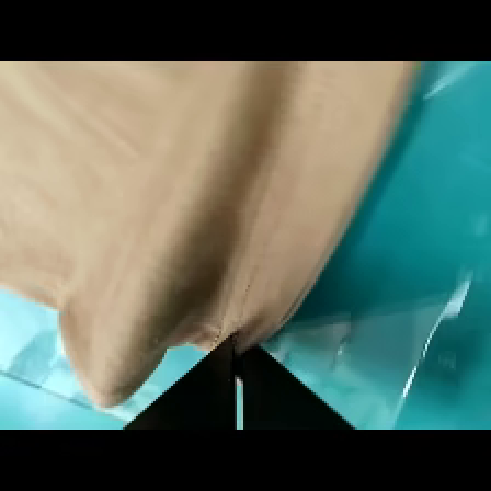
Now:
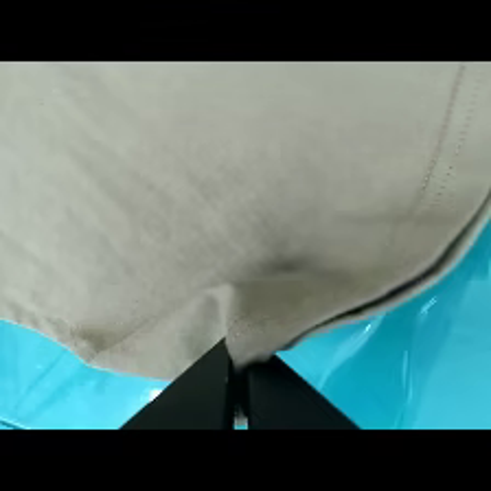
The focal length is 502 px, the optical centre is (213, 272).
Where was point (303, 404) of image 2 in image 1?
on the gripper
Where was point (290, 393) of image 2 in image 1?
on the gripper
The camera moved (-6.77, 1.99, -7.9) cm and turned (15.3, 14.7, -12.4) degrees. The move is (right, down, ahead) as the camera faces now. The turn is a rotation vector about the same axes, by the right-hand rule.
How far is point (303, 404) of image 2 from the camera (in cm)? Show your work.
Same point in image 1: it moves with the camera, so can't triangulate
Estimated depth ≈ 11.4 cm
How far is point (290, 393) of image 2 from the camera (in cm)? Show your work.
Same point in image 1: it moves with the camera, so can't triangulate
Estimated depth ≈ 11.9 cm
